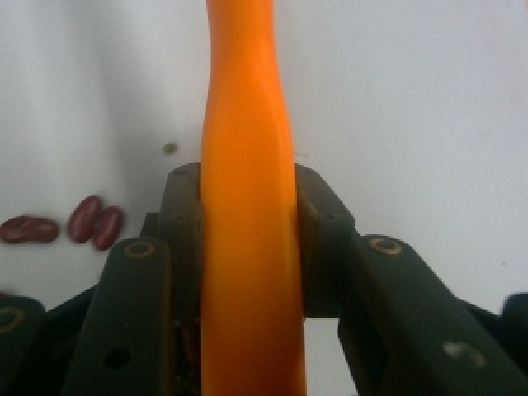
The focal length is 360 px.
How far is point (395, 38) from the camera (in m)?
0.186
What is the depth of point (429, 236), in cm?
17.9
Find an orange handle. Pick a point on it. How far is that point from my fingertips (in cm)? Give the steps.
Where the fingertips would meet: pixel (242, 218), depth ≈ 11.2 cm
Orange handle: pixel (251, 284), depth ≈ 7.3 cm
Ahead = object depth − fingertip depth = 7.3 − 11.2 = -3.9 cm
Right of the fingertips ≈ -0.1 cm
Down from the fingertips ≈ 1.1 cm
Straight-line distance = √(ahead² + right² + down²) = √((-3.9)² + (-0.1)² + 1.1²) = 4.1 cm
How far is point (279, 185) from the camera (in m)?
0.077
